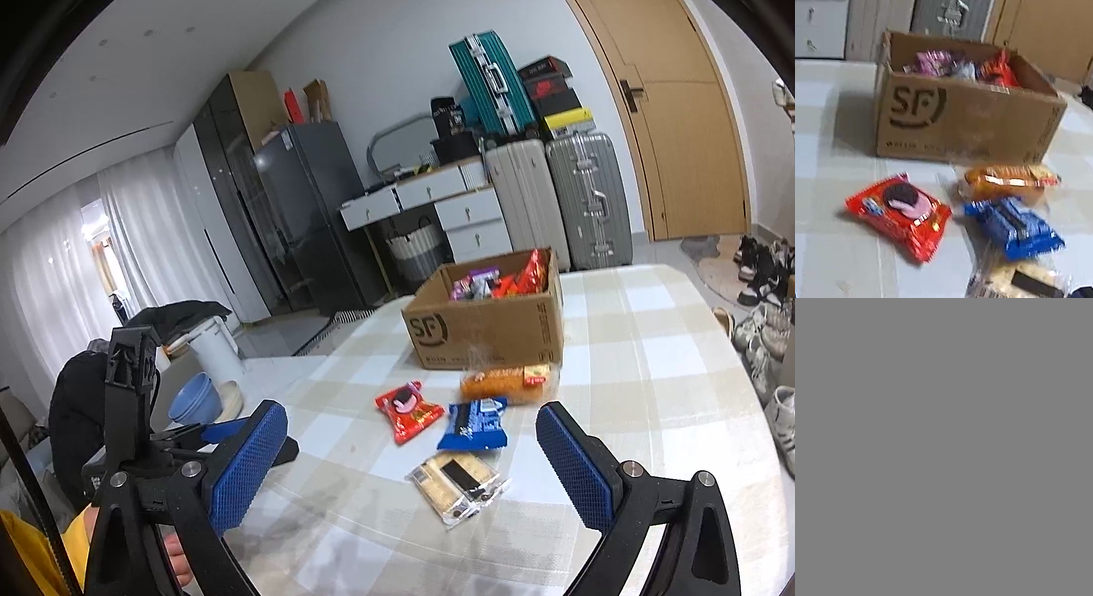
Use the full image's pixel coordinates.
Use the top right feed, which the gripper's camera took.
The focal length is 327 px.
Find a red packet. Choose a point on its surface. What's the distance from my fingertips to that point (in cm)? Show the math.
Where the fingertips would meet: pixel (931, 276), depth ≈ 13.1 cm
Red packet: pixel (900, 216), depth ≈ 27.2 cm
Ahead = object depth - fingertip depth = 27.2 - 13.1 = 14.1 cm
Right of the fingertips ≈ -2.6 cm
Down from the fingertips ≈ -1.4 cm
Total distance = √(ahead² + right² + down²) = √(14.1² + (-2.6)² + (-1.4)²) = 14.4 cm
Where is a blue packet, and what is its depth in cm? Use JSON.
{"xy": [1015, 226], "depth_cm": 27.1}
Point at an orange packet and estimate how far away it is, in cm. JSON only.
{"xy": [1013, 180], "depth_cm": 32.7}
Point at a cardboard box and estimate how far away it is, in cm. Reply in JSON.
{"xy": [968, 120], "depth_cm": 33.8}
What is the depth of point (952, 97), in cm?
31.7
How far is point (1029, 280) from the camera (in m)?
0.259
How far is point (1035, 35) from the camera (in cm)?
203.1
